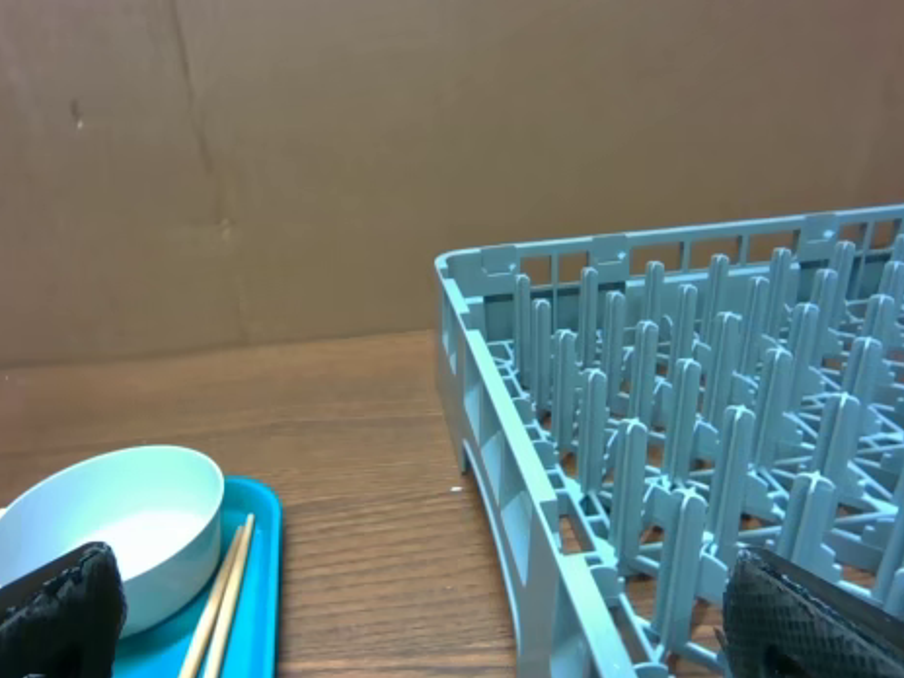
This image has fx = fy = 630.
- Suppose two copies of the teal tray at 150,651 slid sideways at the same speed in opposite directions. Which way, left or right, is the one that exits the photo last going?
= right
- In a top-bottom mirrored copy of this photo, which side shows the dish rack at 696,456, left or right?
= right
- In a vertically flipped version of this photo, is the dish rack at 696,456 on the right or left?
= right
